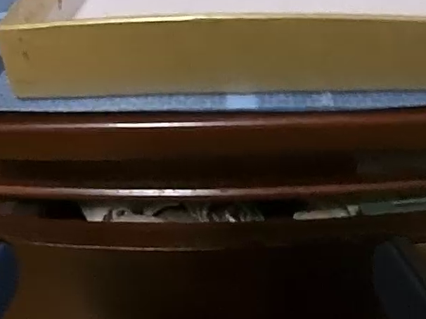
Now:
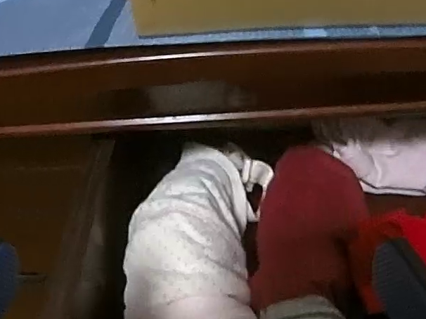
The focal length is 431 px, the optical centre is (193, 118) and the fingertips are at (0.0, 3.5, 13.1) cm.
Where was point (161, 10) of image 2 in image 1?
[37, 67]
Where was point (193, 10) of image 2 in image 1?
[78, 68]
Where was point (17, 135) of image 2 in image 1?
out of view
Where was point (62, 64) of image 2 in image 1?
out of view
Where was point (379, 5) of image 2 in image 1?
[328, 62]
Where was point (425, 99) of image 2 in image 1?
[399, 179]
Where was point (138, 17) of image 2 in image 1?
[12, 74]
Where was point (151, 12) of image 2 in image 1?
[25, 70]
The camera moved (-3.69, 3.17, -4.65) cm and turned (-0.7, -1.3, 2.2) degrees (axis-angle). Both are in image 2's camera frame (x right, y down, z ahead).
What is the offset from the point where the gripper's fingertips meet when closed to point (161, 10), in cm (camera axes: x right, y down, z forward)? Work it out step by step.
In image 1: (37, 67)
Lens distortion: small
With the camera's turn undone = (37, 67) rotated by (0.7, 1.3, -2.2) degrees = (46, 68)
Parallax in x = 46 - 161 = -115 px
Pixels from centre = 46 - 193 = -147 px
Depth = (focal length * move right - pixels from centre * move ahead) / parallax = (431 * (-3.69) - (-147) * (-4.65)) / (-115) = (-1590.39 - 683.55) / (-115) = -2273.94 / (-115) = 19.8 cm
Right of the camera ~ -1.5 cm
Down from the camera ~ -5.1 cm
Offset = (right, down, depth) - fingertips = (-1.5, -5.1, 19.8) - (0.0, 3.5, 13.1) = (-1.5, -8.6, 6.7) cm
Between the fingers? no
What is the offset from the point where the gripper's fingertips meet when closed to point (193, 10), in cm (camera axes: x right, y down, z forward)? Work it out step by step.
In image 1: (78, 68)
Lens distortion: small
With the camera's turn undone = (78, 68) rotated by (0.7, 1.3, -2.2) degrees = (86, 67)
Parallax in x = 86 - 193 = -107 px
Pixels from centre = 86 - 193 = -107 px
Depth = (focal length * move right - pixels from centre * move ahead) / parallax = (431 * (-3.69) - (-107) * (-4.65)) / (-107) = (-1590.39 - 497.55) / (-107) = -2087.94 / (-107) = 19.5 cm
Right of the camera = (x - centre x) * depth / focal length = (193 - 193) * 19.5 / 431 = 0.0 cm
Down from the camera = (y - centre y) * depth / focal length = (10 - 118) * 19.5 / 431 = -4.9 cm
Offset = (right, down, depth) - fingertips = (0.0, -4.9, 19.5) - (0.0, 3.5, 13.1) = (0.0, -8.4, 6.4) cm
Between the fingers? no
